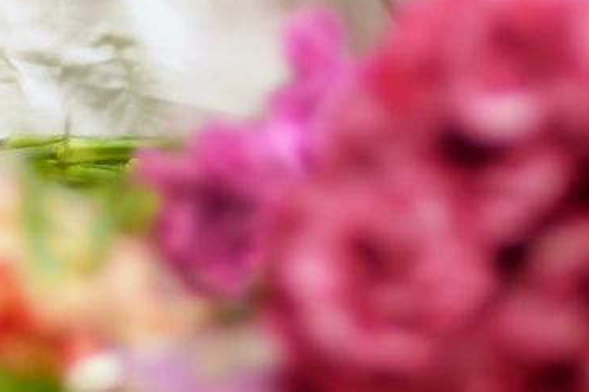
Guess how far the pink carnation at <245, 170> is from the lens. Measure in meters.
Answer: 0.673
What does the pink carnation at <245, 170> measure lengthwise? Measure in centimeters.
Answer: 7.4
